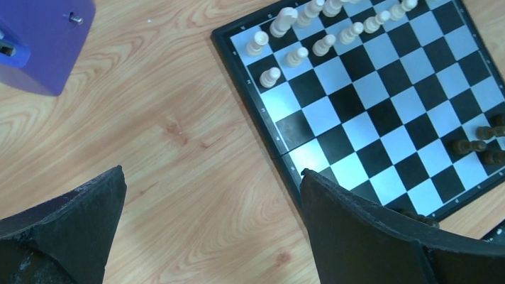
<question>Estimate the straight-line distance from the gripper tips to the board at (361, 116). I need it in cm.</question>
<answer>23.2 cm away.</answer>
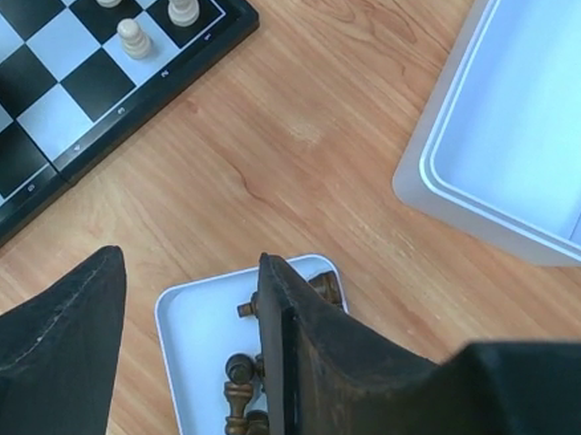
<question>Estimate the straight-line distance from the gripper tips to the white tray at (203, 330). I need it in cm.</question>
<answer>17.4 cm away.</answer>
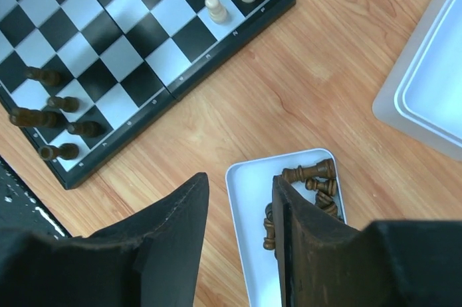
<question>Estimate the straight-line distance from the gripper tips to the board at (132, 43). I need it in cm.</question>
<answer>19.3 cm away.</answer>
